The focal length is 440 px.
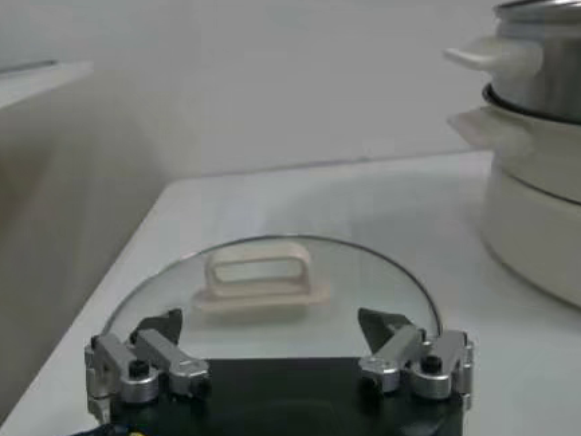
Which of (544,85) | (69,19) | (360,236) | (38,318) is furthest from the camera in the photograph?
(38,318)

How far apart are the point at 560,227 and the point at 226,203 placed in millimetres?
401

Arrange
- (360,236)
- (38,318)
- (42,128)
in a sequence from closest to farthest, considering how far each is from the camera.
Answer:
1. (360,236)
2. (42,128)
3. (38,318)

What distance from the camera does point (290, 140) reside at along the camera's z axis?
0.706 meters

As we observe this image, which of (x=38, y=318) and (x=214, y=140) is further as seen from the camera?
(x=38, y=318)

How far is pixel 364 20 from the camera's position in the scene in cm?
63.5

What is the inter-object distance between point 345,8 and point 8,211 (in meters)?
0.657

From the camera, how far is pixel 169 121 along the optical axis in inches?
27.09

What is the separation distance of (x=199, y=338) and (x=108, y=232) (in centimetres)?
48.2

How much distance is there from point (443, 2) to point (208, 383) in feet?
2.095

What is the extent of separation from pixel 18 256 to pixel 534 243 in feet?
2.684

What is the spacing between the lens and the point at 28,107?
670 mm

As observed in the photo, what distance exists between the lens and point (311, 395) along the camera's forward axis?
0.149 metres

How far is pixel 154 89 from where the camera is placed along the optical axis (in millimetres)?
666

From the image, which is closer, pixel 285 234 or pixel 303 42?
pixel 285 234

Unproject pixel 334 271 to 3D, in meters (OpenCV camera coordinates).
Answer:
(0.042, 0.052, 0.437)

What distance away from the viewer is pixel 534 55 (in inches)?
12.59

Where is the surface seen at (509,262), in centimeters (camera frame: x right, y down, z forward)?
(19.0, 3.9, 40.4)

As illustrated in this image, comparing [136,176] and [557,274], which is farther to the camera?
[136,176]

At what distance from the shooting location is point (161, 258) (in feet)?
1.617

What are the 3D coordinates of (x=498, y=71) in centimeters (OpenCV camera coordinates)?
(15.2, -10.8, 33.8)

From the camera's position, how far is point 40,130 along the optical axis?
0.685 metres

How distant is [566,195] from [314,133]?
0.420 meters
